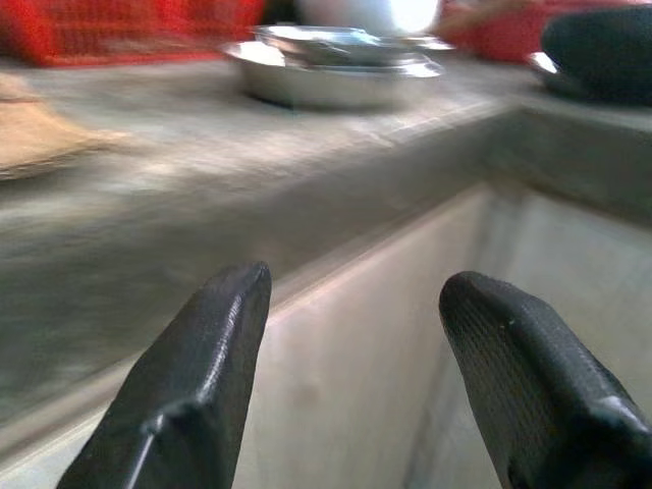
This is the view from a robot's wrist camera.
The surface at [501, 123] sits 415 millimeters from the camera.
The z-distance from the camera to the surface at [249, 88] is 334 millimeters.
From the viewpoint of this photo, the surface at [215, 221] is 195 millimeters away.
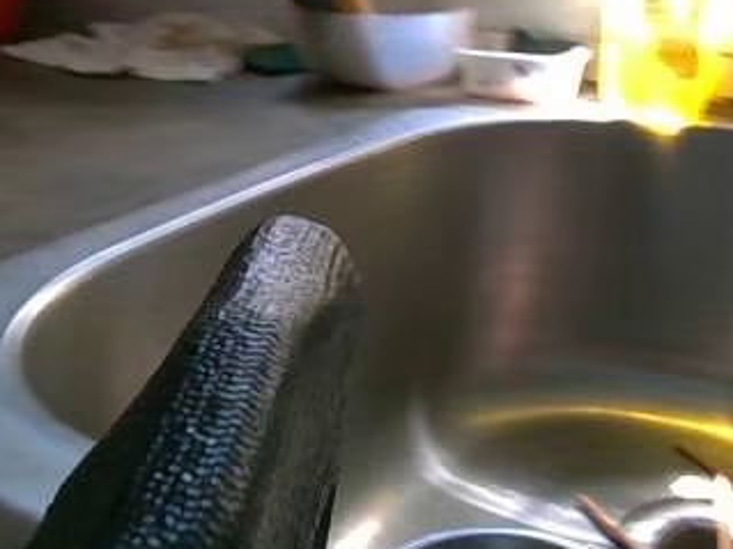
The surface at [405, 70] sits 637 millimeters from the camera.
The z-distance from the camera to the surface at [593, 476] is 580 millimeters.
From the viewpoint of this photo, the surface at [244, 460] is 64 millimeters away.
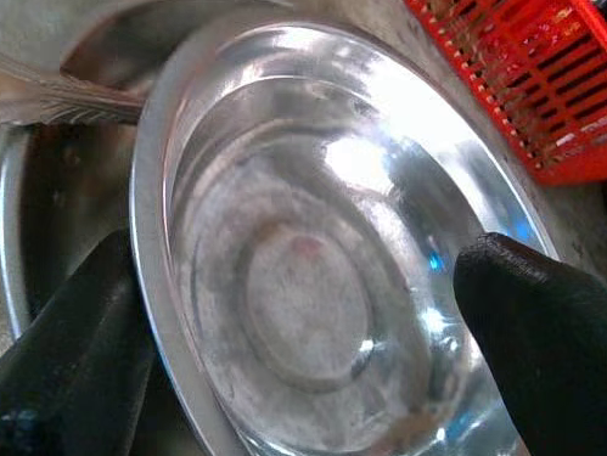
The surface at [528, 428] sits 80 millimeters from the camera.
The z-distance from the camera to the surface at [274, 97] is 150 millimeters.
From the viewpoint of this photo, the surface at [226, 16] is 121 millimeters away.
